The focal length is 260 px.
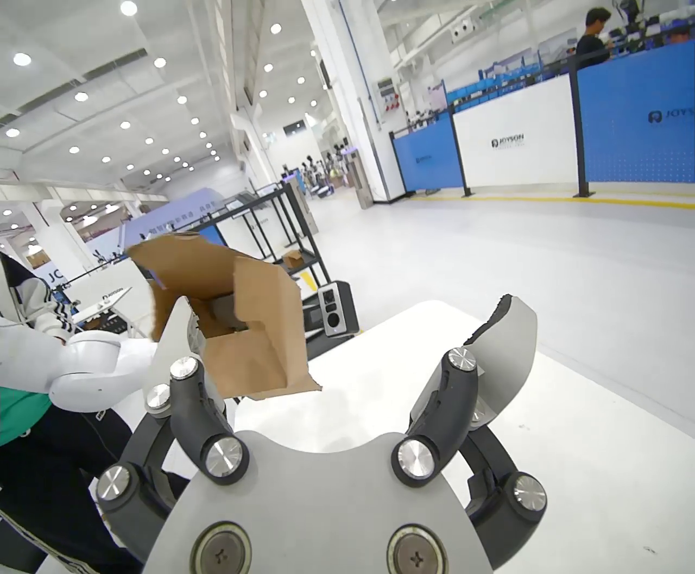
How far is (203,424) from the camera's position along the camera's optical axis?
0.227ft

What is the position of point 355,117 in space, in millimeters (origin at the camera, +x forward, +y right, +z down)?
(4098, 523, -2772)

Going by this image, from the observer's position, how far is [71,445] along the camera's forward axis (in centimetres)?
69.1

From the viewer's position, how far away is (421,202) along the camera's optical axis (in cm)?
406.0

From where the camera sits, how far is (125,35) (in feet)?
9.56

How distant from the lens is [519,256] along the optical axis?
71.88 inches

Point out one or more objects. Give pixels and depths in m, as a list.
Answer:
- white table [569, 392]: 0.359 m
- carton [255, 337]: 0.167 m

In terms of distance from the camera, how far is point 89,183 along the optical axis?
16.919ft

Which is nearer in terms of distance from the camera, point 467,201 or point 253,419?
point 253,419

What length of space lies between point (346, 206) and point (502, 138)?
3.17 meters

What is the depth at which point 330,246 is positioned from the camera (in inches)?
153.90

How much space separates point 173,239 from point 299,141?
21.032ft

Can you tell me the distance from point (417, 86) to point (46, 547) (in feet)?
20.92

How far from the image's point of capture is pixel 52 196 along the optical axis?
4.42 meters

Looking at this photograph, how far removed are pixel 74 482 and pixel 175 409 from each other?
991mm

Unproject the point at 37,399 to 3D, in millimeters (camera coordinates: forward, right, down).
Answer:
(614, -686, 265)

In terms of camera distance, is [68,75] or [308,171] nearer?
[68,75]

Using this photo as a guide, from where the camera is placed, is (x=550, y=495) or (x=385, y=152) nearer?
(x=550, y=495)
